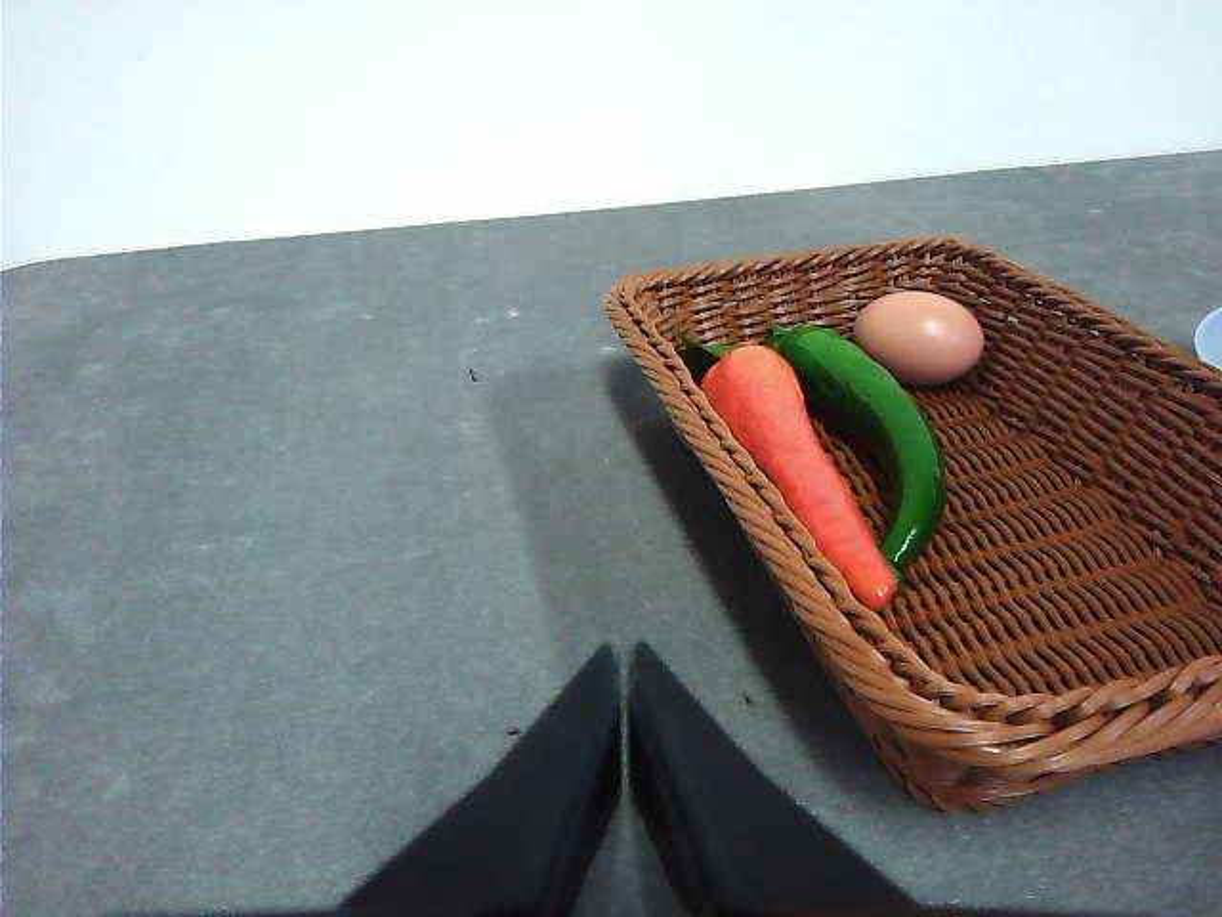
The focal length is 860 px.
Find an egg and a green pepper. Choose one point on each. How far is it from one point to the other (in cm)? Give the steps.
Egg: at (919, 337), depth ≈ 40.3 cm
Green pepper: at (884, 419), depth ≈ 34.7 cm
Difference across the image ≈ 5.2 cm
Depth difference = 40.3 − 34.7 = 5.6 cm
Distance = √(difference across the image² + depth difference²) = √(5.2² + 5.6²) = 7.6 cm
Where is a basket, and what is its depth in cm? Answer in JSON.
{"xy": [1072, 650], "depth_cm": 27.5}
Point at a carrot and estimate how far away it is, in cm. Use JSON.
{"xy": [795, 459], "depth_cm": 31.7}
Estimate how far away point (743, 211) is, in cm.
71.9
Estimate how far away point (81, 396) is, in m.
0.48
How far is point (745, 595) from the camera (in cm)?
31.9
